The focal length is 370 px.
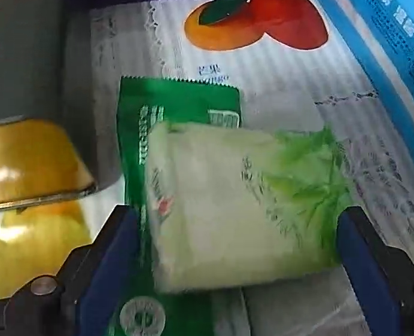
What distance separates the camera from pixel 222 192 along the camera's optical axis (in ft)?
0.355

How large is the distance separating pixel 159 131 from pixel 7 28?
65 mm

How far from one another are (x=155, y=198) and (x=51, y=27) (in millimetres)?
67

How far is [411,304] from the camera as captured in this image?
0.226 ft

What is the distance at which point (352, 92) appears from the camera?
0.177 m

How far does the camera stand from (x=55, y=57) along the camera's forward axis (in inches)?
4.26

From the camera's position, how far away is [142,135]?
14.9cm

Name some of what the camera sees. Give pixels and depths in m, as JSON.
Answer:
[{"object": "green tissue pack", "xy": [245, 206], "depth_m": 0.108}]

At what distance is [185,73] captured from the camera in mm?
178

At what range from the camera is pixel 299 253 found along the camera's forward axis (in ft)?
0.354

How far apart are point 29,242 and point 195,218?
0.081m

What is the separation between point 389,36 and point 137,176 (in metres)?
0.129

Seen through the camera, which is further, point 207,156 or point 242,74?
point 242,74

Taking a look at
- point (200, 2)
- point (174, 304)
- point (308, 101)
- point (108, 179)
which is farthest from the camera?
point (200, 2)

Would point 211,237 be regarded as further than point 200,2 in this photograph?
No

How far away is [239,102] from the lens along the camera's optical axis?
162 millimetres

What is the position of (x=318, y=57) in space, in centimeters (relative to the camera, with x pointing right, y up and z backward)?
(6.1, 6.0, -18.7)

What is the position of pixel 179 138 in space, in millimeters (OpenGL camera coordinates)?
(-9, 9, -113)
